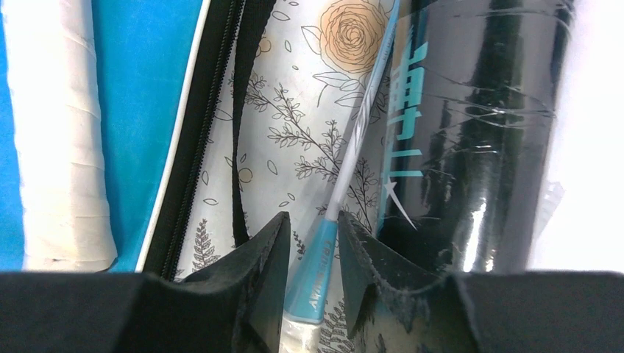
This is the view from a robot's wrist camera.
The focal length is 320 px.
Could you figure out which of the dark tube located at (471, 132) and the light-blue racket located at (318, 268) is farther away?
the light-blue racket
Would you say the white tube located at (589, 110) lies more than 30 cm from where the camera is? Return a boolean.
false
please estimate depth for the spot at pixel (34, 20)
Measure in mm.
roughly 112 mm
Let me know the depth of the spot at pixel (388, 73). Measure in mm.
roughly 167 mm
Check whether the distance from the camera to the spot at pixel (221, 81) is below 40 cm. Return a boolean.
true
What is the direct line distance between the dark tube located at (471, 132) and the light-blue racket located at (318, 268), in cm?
roughly 9.5 cm
